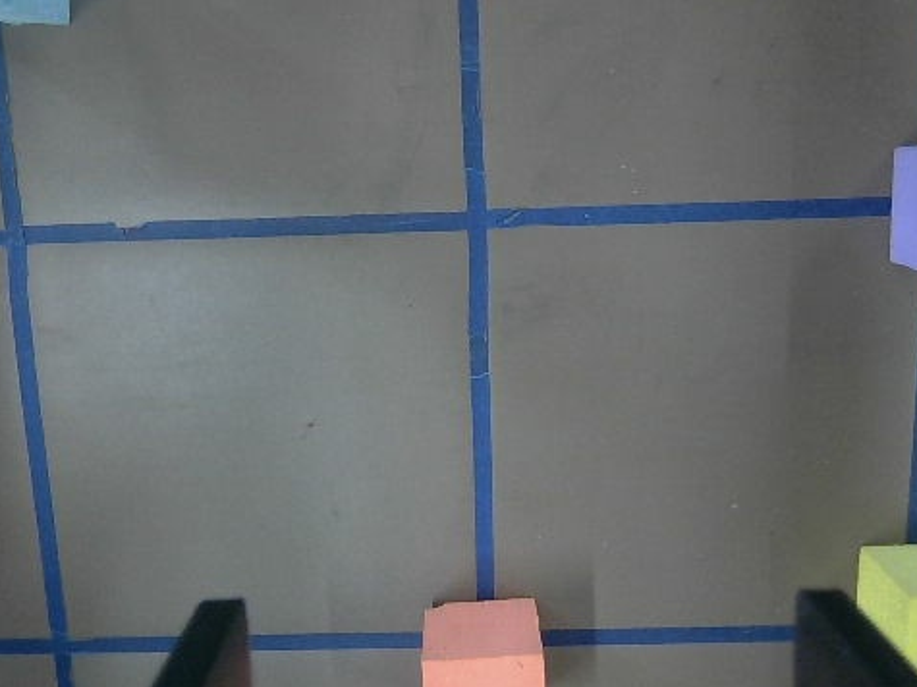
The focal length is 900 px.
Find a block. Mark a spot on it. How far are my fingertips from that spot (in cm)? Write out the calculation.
Where the fingertips would meet: at (515, 614), depth ≈ 16.0 cm
Block: at (481, 659), depth ≈ 44.5 cm
Forward = object depth - fingertip depth = 44.5 - 16.0 = 28.5 cm
Right of the fingertips ≈ 0.4 cm
Down from the fingertips ≈ 12.4 cm
Total distance = √(forward² + right² + down²) = √(28.5² + 0.4² + 12.4²) = 31.1 cm
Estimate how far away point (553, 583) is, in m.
0.501
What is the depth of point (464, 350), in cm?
47.9
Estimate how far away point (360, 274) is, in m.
0.474
